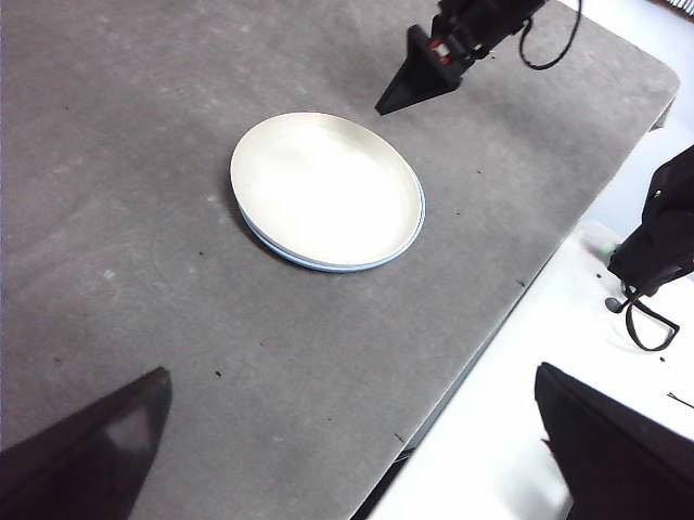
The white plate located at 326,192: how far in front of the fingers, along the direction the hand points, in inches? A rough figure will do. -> It's 17 inches.
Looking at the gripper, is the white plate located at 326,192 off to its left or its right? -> Left, I think.
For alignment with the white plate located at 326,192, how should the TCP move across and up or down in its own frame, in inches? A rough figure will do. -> The gripper should go 1 inch to the left and 2 inches down.
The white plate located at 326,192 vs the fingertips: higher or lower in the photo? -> The white plate located at 326,192 is higher in the photo.
